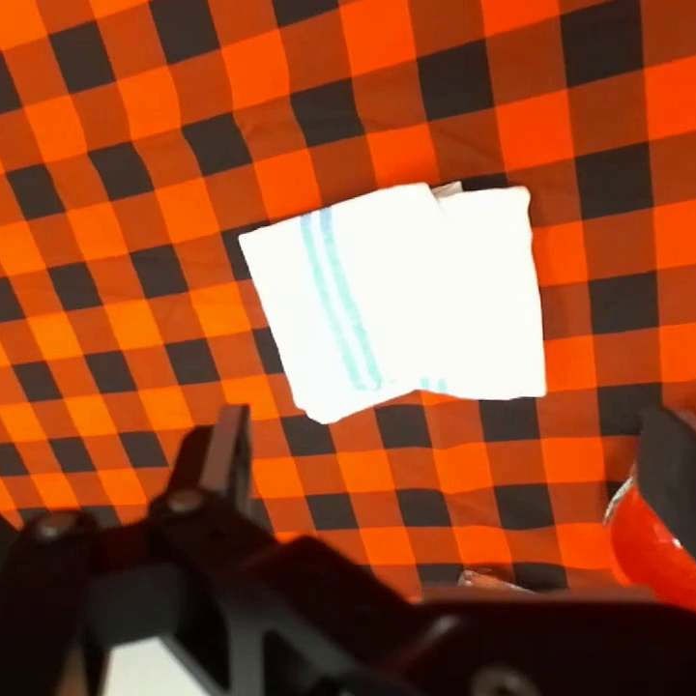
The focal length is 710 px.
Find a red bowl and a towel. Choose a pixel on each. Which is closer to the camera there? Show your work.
Red bowl: at (653, 564), depth: about 52.7 cm
Towel: at (391, 274), depth: about 46.7 cm
Compare the depths: 46.7 < 52.7
Answer: towel
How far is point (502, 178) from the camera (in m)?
0.445
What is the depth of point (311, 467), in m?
0.606
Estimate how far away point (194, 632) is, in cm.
11.7
